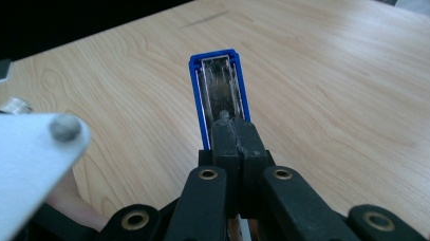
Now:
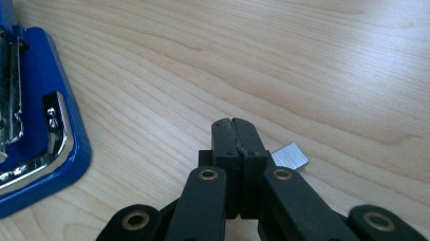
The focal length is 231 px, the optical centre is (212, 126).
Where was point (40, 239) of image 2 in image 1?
out of view
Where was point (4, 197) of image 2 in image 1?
out of view
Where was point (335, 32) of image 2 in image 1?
out of view
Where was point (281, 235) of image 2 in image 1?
on the gripper
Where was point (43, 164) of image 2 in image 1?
out of view
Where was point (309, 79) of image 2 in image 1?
out of view
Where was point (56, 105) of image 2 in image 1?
out of view
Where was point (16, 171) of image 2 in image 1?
out of view
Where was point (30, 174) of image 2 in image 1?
out of view
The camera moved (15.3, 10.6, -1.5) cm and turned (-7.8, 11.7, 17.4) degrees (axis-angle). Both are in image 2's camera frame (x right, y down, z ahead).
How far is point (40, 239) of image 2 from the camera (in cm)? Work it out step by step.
Match in image 1: out of view, so can't triangulate
Depth by eye ≈ 10.3 cm
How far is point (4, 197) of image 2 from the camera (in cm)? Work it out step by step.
Match in image 1: out of view, so can't triangulate
Depth by eye ≈ 10.4 cm
